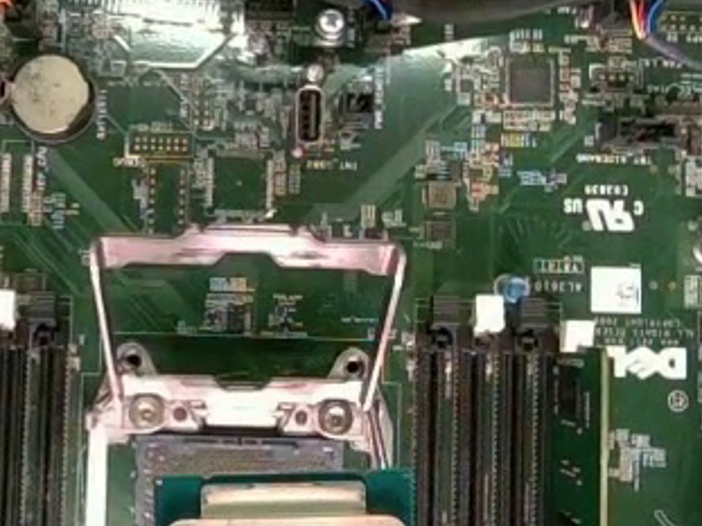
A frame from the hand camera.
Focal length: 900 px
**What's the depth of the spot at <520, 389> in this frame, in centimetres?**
Approximately 22.8 cm.

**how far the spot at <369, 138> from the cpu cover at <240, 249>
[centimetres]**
My estimate is 4.4 cm.

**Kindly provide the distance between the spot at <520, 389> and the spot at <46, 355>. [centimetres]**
Looks like 11.8 cm.

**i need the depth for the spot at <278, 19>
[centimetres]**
About 22.9 cm.

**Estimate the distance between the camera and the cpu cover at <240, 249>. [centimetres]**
Looks like 22.4 cm.

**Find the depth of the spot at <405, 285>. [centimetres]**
The depth is 22.9 cm.

